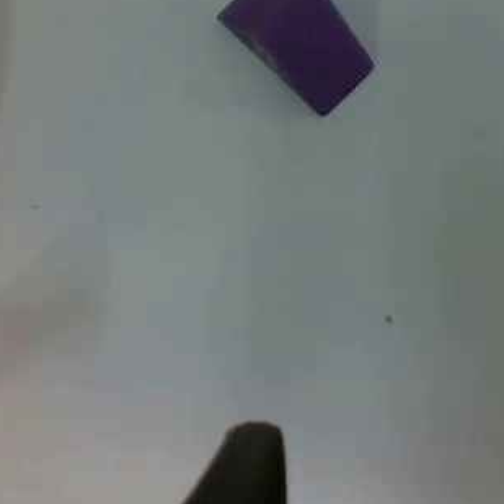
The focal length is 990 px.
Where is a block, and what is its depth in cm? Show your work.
Location: (284, 17)
Opposite edges: (271, 67), (332, 3)
Size in pixels = √((332 - 271)² + (67 - 3)²) = 88 px
Real size ≈ 3.1 cm
Depth = focal length · real size / size in pixels = 990 · 3.1 / 88 = 34.9 cm
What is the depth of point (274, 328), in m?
0.36
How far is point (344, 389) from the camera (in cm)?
35.3
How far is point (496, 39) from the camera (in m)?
0.38
